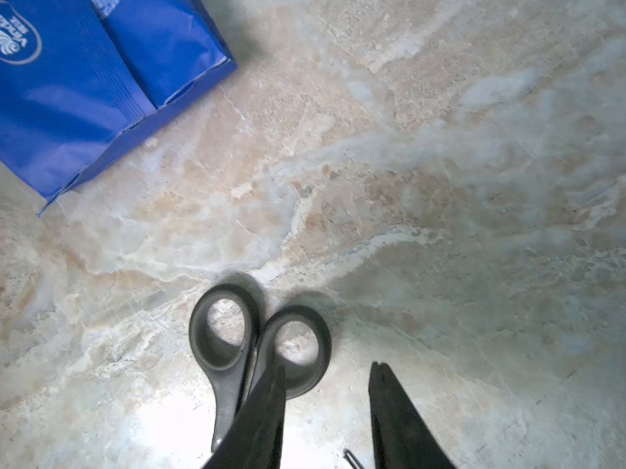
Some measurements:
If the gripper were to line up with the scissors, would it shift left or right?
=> Left.
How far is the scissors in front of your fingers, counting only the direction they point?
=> 2.2 cm.
